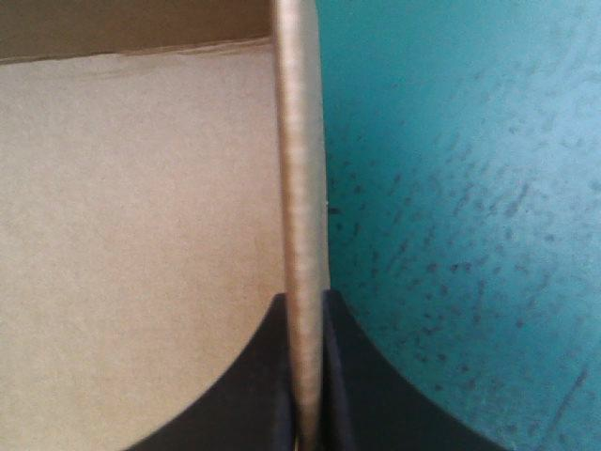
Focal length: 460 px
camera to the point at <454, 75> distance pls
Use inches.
Close to 8.2 in.
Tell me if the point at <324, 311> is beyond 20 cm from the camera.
nope
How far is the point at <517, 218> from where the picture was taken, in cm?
I'd estimate 19.0 cm.
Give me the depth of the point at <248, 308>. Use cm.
19.1 cm or so.
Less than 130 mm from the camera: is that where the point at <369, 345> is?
yep
